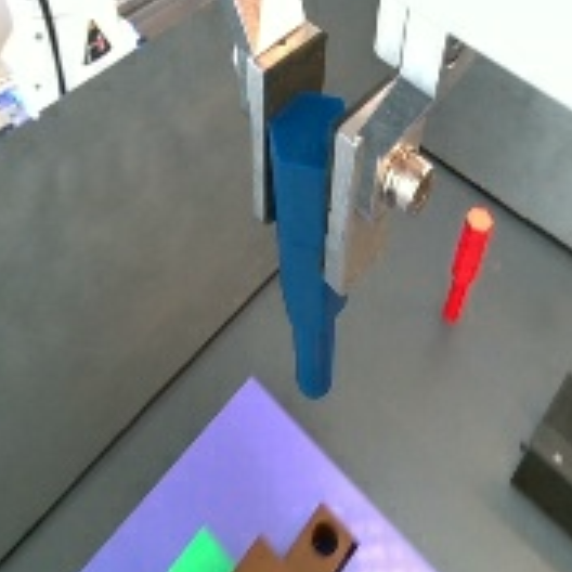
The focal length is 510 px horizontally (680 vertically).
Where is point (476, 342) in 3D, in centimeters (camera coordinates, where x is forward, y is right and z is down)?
(50.3, 18.8, 4.3)

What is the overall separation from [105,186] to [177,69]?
0.363ft

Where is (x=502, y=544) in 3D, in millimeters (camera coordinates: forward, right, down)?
(402, 175, 157)

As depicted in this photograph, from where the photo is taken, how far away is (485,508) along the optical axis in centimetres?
41.8

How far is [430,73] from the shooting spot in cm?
10.2

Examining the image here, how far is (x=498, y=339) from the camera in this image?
50.6cm

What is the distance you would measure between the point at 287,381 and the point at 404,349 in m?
0.119

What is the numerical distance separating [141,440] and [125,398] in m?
0.032

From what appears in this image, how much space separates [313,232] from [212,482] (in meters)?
0.266

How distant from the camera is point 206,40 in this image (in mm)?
503

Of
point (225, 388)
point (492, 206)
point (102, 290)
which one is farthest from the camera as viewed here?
point (492, 206)

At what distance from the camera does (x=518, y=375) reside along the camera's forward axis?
1.588 feet

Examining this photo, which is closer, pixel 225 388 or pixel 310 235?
pixel 310 235

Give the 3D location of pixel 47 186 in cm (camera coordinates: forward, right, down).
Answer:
(41.9, -19.6, -6.1)

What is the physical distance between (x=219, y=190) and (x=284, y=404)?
170mm

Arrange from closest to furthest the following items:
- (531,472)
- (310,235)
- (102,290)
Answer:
(310,235), (531,472), (102,290)

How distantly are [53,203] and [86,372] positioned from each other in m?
0.109

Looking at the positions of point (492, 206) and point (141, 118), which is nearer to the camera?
point (141, 118)

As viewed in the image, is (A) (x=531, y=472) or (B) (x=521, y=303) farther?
(B) (x=521, y=303)

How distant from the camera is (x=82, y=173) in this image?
0.435 meters

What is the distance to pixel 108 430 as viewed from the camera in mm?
439

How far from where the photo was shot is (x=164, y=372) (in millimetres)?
469

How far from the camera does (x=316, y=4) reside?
580 mm
